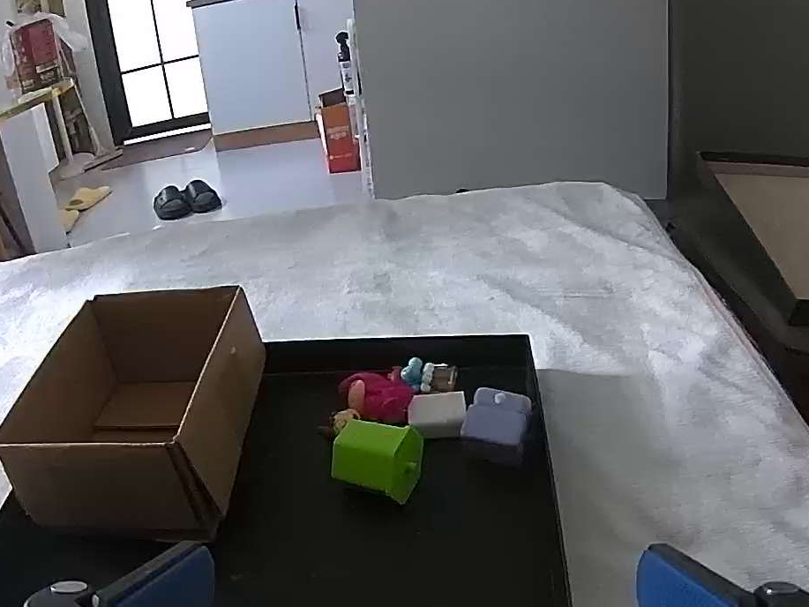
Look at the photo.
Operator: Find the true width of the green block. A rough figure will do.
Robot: It measures about 6 cm.
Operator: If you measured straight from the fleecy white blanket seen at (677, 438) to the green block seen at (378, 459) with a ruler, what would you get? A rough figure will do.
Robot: Roughly 24 cm.
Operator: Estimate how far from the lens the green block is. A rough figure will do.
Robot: Its depth is about 44 cm.
